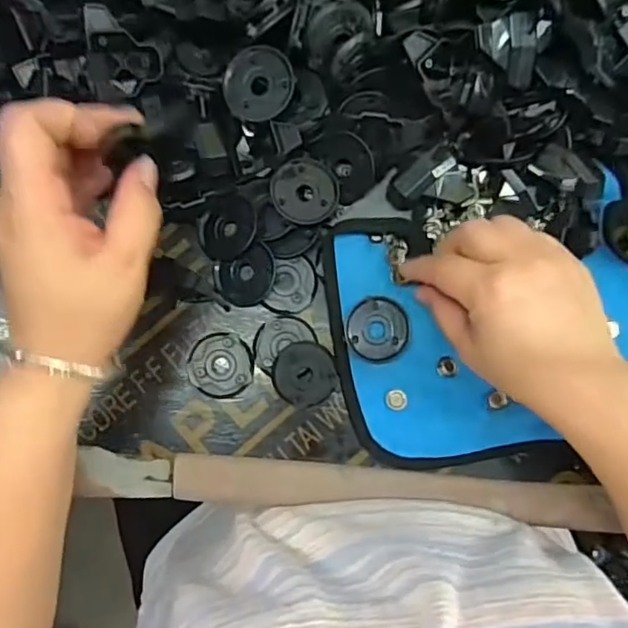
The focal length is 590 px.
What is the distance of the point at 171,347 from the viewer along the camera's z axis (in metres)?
0.388

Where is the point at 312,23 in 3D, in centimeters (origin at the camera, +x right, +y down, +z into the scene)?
(-0.1, -16.6, 36.3)

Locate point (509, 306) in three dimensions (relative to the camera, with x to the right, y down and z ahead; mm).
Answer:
(103, -2, 314)

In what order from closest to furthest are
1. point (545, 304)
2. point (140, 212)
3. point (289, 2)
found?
point (140, 212) → point (545, 304) → point (289, 2)

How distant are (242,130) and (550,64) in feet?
0.625

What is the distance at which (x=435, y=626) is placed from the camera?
0.243 meters

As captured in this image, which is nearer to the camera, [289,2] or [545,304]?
[545,304]

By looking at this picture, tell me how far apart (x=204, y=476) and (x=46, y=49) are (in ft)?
0.924

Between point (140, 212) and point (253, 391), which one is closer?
point (140, 212)

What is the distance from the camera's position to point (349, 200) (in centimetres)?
38.8

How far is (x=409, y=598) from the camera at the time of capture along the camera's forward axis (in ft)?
0.870

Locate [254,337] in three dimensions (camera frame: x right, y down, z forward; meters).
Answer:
(-0.039, 0.018, 0.389)

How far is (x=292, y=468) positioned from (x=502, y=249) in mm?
187

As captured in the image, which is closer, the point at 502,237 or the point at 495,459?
the point at 502,237

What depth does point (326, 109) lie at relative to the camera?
0.381 metres

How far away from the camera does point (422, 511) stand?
1.162ft

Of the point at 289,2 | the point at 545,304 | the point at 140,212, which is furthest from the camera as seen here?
the point at 289,2

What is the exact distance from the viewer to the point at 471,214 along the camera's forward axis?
391mm

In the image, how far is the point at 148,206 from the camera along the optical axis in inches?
11.14

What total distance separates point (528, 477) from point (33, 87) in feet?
1.311

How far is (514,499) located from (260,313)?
0.680ft

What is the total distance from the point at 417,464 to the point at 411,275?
0.125 meters

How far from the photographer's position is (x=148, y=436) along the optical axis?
382 millimetres
